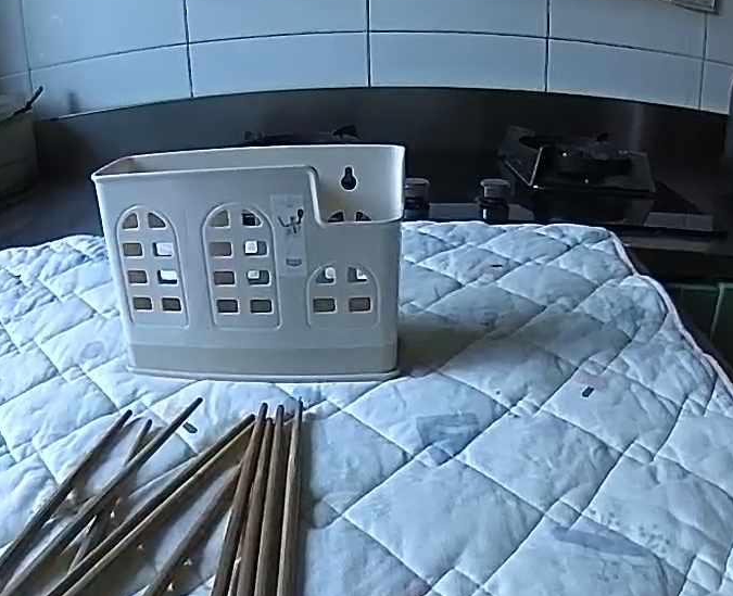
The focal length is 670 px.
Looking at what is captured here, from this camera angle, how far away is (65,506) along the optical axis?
0.322m

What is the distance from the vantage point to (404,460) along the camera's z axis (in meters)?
0.360

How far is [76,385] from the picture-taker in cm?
43.6

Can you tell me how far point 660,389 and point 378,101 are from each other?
2.937ft

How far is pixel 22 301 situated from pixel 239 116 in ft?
2.308

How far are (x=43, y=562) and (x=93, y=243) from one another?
1.645ft

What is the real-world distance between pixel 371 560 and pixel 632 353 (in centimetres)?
27.6

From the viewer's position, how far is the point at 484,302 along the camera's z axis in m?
0.547

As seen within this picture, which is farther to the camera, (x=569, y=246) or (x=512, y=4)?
(x=512, y=4)

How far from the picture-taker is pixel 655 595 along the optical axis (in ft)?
0.855

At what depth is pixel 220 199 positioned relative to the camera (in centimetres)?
39.1

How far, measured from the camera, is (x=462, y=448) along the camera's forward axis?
0.368 m

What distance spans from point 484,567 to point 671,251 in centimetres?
60.6

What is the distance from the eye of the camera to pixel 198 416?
15.74 inches

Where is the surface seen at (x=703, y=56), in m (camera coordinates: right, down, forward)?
(0.663, -0.510, 1.160)

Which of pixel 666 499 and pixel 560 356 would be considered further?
pixel 560 356

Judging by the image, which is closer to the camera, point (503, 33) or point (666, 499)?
point (666, 499)

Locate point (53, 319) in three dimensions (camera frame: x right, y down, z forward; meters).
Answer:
(-0.271, 0.011, 0.539)

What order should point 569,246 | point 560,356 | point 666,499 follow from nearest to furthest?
point 666,499 < point 560,356 < point 569,246

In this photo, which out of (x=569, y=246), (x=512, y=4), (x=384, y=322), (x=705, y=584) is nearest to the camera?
(x=705, y=584)

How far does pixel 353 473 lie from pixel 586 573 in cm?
13.4

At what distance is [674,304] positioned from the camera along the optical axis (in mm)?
538

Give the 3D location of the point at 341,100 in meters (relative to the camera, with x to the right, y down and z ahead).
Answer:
(-0.043, -0.364, 1.191)
